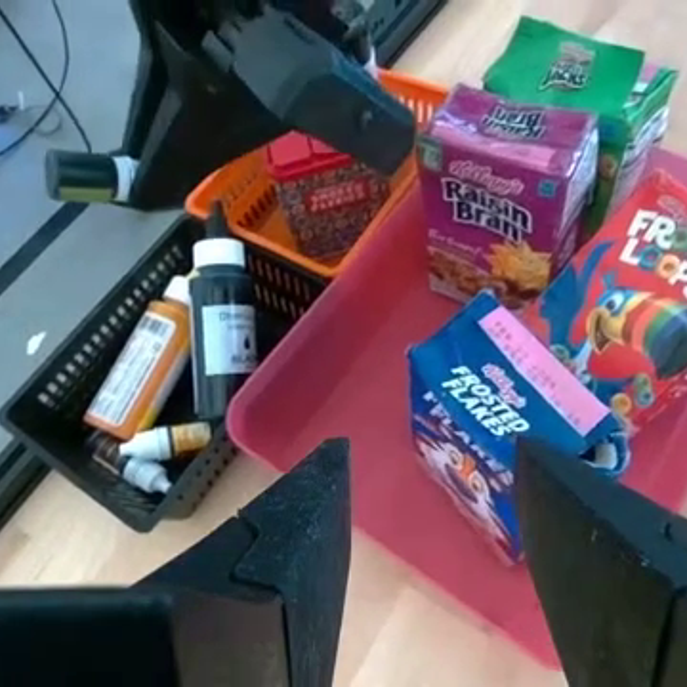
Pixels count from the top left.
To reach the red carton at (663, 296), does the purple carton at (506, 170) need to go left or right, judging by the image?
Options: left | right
right
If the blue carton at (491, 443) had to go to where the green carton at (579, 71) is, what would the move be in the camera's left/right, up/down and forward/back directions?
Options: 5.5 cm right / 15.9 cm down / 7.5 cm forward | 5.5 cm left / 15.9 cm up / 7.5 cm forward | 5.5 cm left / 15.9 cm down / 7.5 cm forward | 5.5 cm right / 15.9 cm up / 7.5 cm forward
5.5 cm right / 15.9 cm up / 7.5 cm forward
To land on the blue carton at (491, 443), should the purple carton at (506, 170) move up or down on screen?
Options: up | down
down
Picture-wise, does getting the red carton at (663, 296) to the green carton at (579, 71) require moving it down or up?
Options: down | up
up
